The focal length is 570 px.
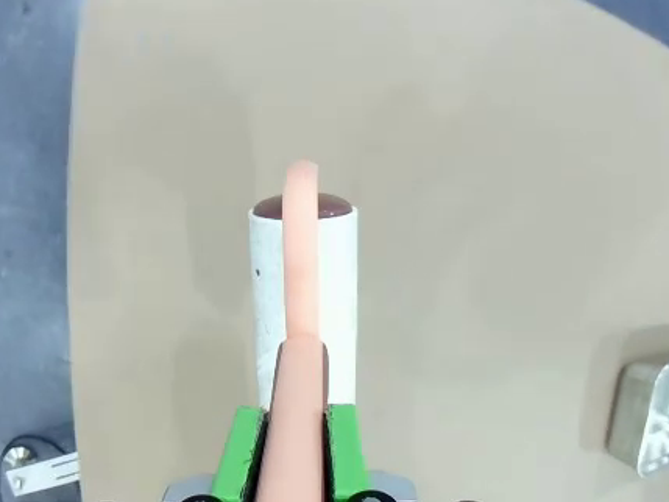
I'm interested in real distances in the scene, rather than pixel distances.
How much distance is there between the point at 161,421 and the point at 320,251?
20.3 centimetres

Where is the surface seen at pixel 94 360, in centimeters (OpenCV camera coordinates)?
(-14.5, 6.6, 31.7)

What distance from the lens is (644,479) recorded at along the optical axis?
0.618m

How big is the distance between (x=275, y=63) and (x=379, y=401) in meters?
0.252

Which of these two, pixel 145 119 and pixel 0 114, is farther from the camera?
pixel 0 114

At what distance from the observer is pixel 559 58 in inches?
18.68

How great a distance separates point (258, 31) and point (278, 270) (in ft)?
0.675

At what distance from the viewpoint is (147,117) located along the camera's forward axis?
32.1cm

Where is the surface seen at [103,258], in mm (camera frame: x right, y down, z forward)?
(-136, 3, 316)

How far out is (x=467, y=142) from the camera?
0.430 meters

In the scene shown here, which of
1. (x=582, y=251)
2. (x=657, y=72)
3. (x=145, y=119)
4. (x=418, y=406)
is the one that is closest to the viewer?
(x=145, y=119)

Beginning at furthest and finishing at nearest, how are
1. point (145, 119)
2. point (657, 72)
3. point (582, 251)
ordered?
point (657, 72)
point (582, 251)
point (145, 119)

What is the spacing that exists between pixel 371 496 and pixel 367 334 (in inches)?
11.62

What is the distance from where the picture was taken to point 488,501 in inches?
18.92

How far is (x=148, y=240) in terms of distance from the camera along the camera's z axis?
1.077 feet

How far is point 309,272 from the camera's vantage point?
0.188 meters

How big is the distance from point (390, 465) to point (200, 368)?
0.582 ft

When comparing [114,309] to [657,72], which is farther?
[657,72]

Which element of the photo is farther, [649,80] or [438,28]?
[649,80]

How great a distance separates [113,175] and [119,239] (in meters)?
0.038

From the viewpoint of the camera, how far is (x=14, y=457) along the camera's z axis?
100.8cm

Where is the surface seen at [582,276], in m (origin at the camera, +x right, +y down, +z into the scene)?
(0.238, 0.022, 0.508)

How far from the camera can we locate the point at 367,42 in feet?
1.259
